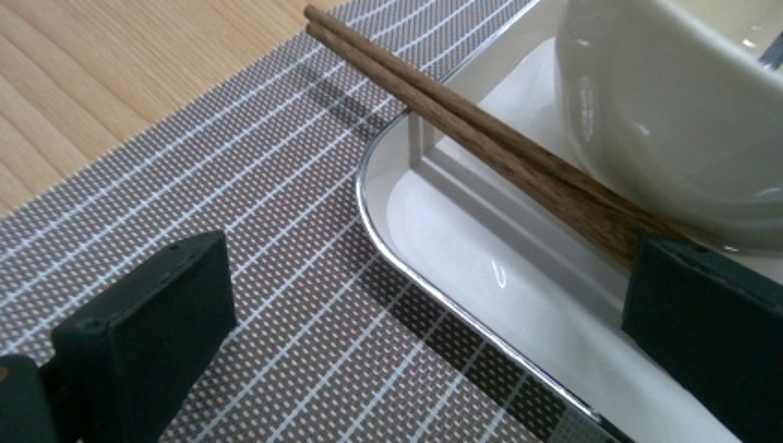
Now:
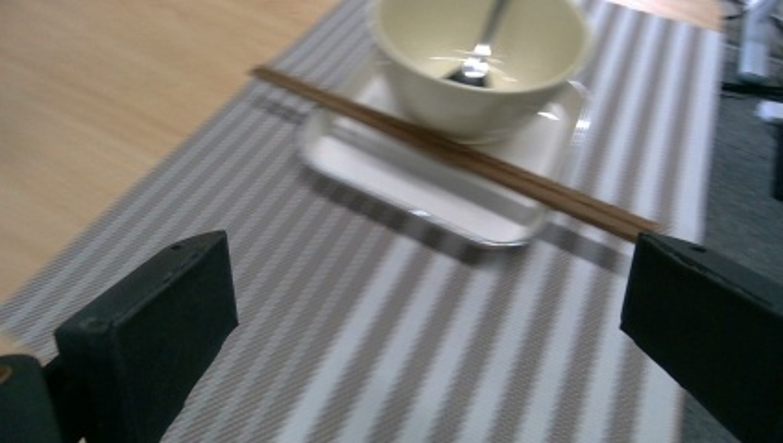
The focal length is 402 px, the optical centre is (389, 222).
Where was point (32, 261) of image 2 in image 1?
out of view
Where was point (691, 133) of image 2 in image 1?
out of view
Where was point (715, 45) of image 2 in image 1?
out of view
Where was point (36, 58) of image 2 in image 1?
out of view
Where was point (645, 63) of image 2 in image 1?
out of view
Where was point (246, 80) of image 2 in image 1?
[289, 38]
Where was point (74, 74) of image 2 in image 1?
out of view
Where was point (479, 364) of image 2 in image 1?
out of view
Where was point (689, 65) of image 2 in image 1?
out of view
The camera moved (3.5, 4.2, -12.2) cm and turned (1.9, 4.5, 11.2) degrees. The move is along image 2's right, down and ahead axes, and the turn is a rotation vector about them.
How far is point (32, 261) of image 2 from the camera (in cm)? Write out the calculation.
Match in image 1: out of view, so can't triangulate
Depth by eye ≈ 20.7 cm
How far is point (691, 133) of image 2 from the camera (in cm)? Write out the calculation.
Match in image 1: out of view, so can't triangulate
Depth by eye ≈ 27.1 cm
